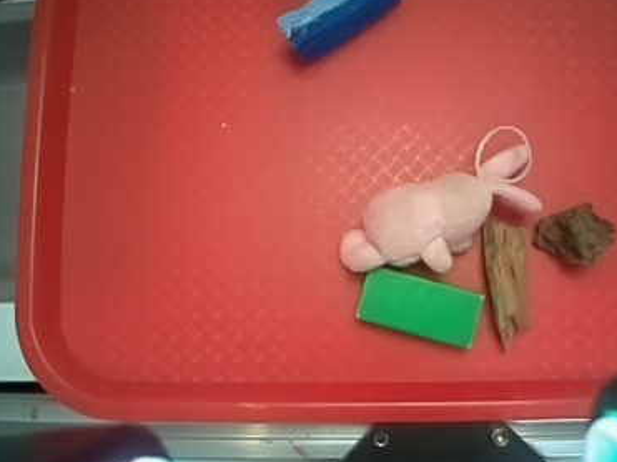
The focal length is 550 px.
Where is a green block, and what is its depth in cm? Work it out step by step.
Location: (419, 308)
Opposite edges: (361, 290), (478, 323)
Size in the image = sqrt((478 - 361)^2 + (323 - 290)^2) = 122 px
Physical size: about 6.4 cm
Depth = focal length * physical size / size in the image = 550 * 6.4 / 122 = 28.9 cm
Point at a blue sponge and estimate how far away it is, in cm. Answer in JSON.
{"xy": [338, 10], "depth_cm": 29.5}
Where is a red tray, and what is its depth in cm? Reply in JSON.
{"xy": [54, 190], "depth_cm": 30.0}
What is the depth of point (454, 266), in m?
0.30
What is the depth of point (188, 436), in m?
0.31
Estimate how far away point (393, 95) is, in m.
0.31
